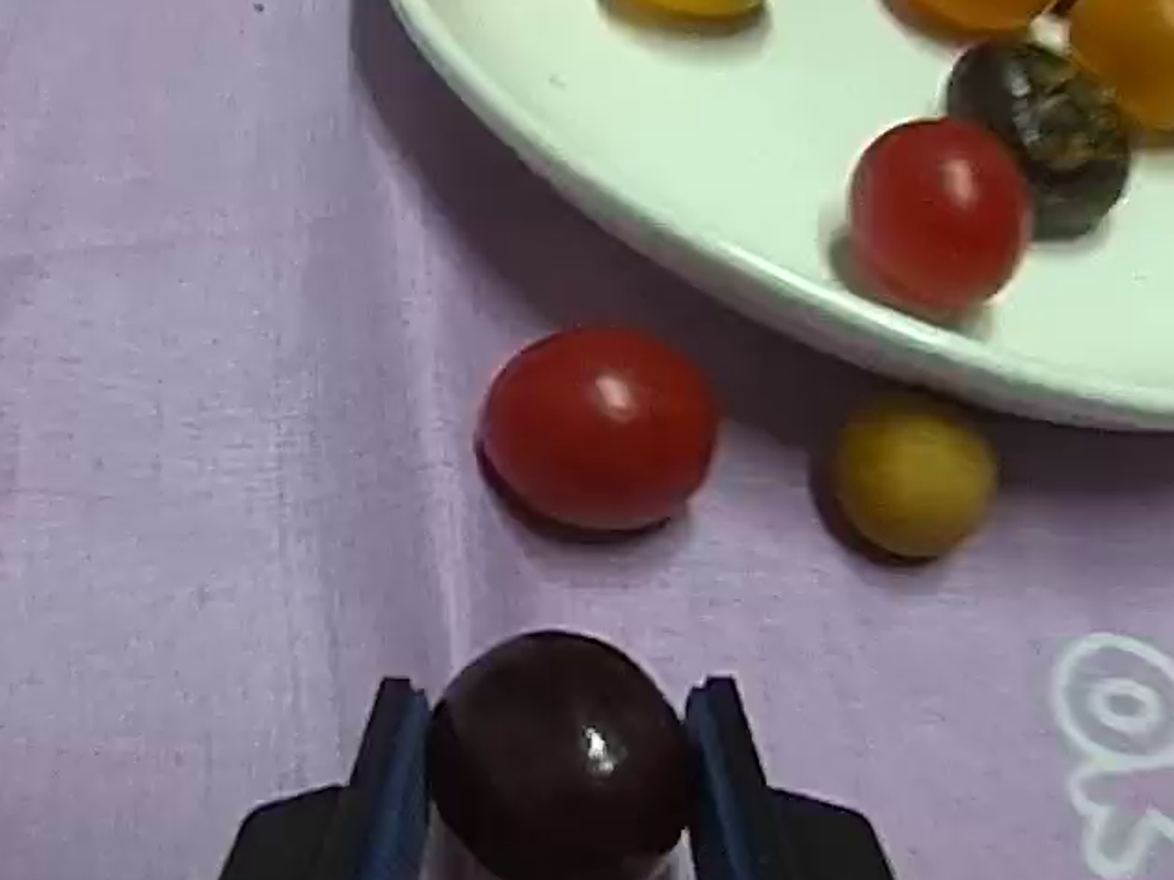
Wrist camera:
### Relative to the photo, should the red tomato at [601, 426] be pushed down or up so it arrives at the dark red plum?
down

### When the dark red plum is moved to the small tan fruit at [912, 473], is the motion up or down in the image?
up

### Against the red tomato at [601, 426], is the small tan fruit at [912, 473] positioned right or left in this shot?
right

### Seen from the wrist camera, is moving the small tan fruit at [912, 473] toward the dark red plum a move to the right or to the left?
left

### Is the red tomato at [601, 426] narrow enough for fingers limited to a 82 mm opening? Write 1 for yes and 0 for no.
1

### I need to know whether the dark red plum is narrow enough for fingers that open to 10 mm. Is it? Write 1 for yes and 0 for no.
0

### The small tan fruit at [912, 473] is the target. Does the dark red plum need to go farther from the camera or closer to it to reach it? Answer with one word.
farther

